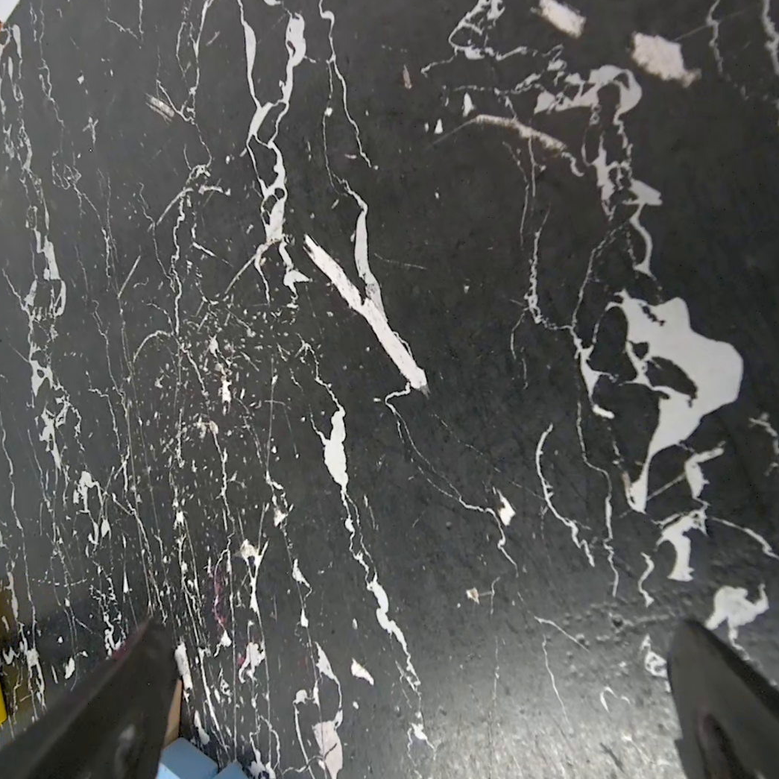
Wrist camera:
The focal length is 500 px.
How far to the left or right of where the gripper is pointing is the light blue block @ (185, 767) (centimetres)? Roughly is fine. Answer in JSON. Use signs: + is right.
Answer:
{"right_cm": -11}
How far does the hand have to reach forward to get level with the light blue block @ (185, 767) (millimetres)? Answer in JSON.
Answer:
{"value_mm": 64}
